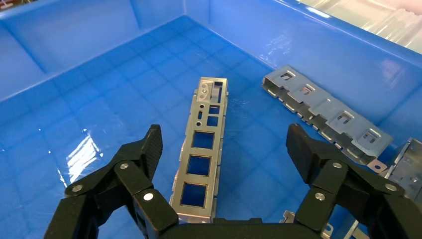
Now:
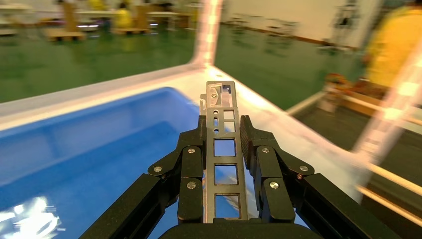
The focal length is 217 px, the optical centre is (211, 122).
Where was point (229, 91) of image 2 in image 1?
moved
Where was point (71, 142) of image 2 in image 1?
[58, 54]
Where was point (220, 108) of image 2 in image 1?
moved
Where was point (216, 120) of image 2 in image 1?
moved
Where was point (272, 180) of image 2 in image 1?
on the gripper
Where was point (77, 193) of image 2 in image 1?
[73, 116]
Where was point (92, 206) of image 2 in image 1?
[91, 130]
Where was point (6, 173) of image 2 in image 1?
out of view
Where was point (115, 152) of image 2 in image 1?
[120, 64]
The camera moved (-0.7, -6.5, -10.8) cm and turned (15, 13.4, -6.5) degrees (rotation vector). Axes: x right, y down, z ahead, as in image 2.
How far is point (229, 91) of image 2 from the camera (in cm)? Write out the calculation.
Same point in image 1: it moved, so can't triangulate
Estimated depth ≈ 18.3 cm
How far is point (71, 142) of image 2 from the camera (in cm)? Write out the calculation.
Same point in image 1: (58, 54)
Lens distortion: small
With the camera's turn undone = (58, 54) rotated by (-15, -13.4, 6.5) degrees = (-13, 83)
Parallax in x = -13 - 71 = -84 px
Pixels from centre = -13 - 211 = -224 px
Depth = (focal length * move right - pixels from centre * move ahead) / parallax = (217 * (-0.7) - (-224) * (-10.8)) / (-84) = (-151.9 - 2419.2) / (-84) = -2571.1 / (-84) = 30.6 cm
